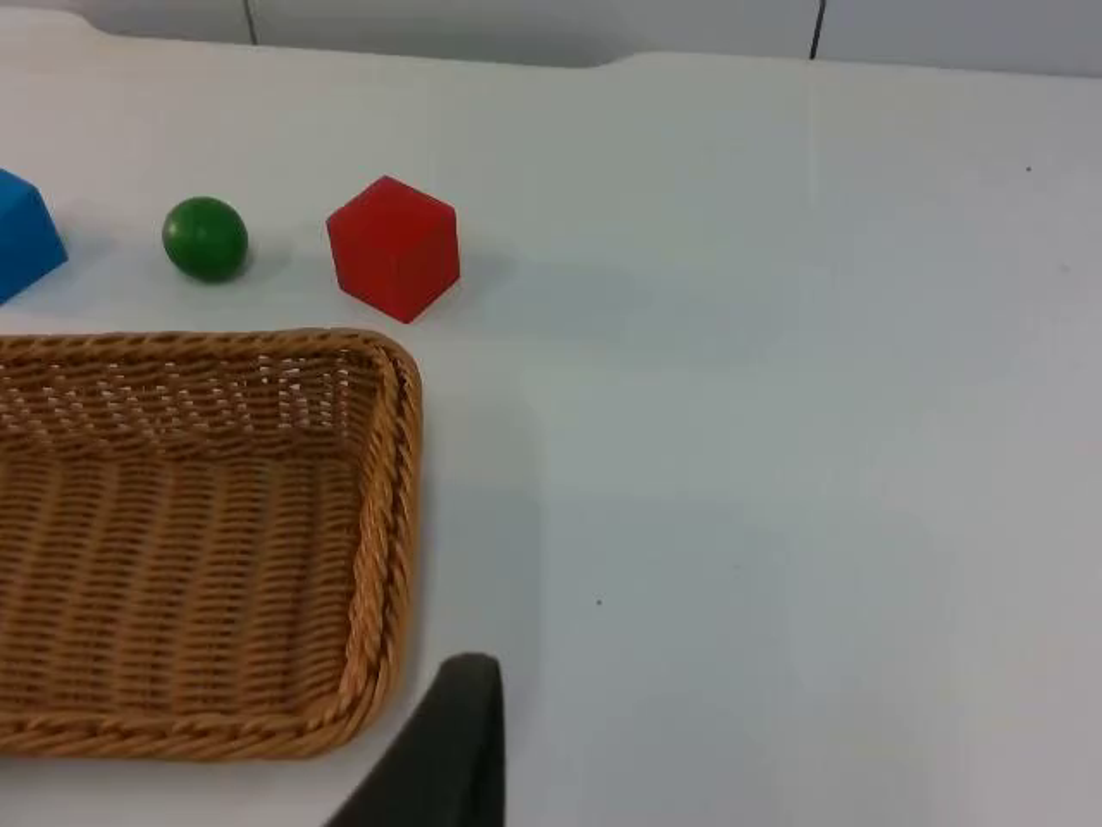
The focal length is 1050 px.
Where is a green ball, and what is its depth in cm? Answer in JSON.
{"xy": [204, 238], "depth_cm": 55.1}
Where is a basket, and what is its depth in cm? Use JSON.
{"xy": [388, 519], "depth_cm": 40.2}
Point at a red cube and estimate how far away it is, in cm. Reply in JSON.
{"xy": [393, 247], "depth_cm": 52.2}
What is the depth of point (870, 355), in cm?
53.6
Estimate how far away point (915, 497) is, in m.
0.476
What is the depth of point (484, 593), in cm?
44.4
